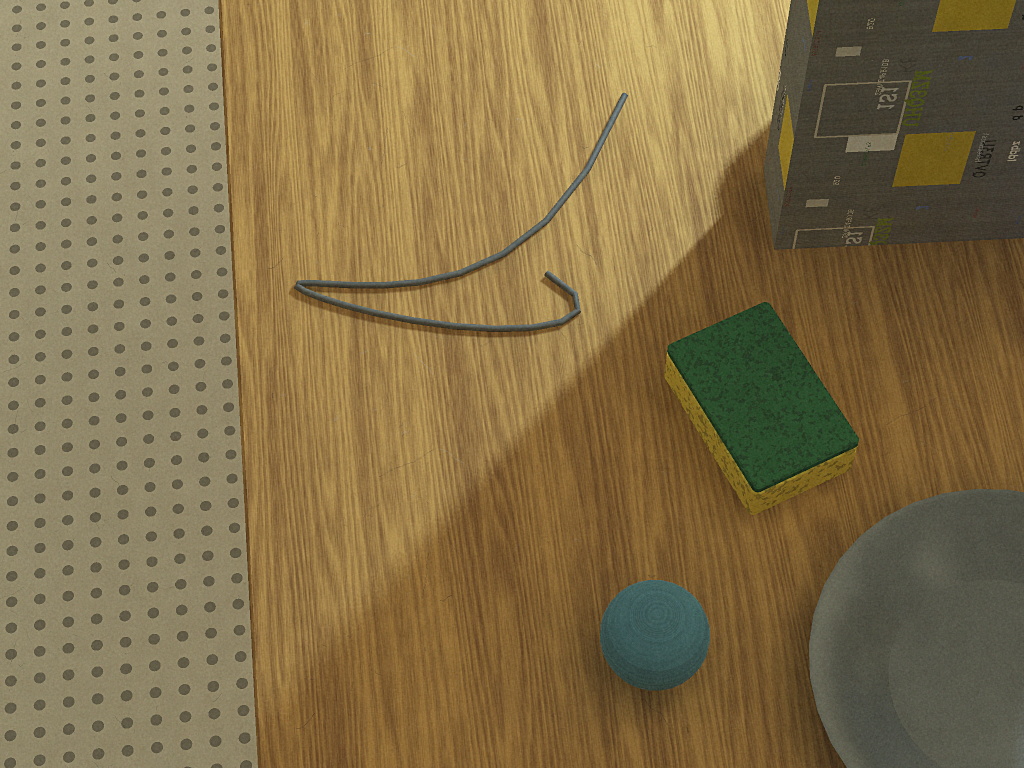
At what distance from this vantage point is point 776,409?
1.130m

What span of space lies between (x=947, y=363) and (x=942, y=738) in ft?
0.741

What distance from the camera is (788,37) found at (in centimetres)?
112.7

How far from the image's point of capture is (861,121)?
1.113 meters

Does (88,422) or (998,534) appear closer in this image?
(998,534)

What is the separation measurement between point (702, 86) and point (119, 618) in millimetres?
1082

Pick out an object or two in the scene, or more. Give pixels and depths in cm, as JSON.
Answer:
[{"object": "ball", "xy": [654, 635], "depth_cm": 104.5}]

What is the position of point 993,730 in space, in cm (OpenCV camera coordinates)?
(24.8, 17.8, 107.1)

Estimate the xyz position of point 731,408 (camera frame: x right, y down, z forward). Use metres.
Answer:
(0.119, 0.013, 1.130)

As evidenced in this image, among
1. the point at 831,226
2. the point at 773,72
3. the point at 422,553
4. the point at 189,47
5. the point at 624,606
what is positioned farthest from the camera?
the point at 189,47

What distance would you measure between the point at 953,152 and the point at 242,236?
0.413 metres

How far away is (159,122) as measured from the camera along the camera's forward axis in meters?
2.436

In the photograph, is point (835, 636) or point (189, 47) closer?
point (835, 636)

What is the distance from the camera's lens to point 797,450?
111.7 cm

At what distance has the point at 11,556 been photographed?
2165mm

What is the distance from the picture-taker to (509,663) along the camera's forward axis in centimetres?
109.6

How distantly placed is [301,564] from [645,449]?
0.657ft

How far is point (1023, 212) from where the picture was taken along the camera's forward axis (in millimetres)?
1198
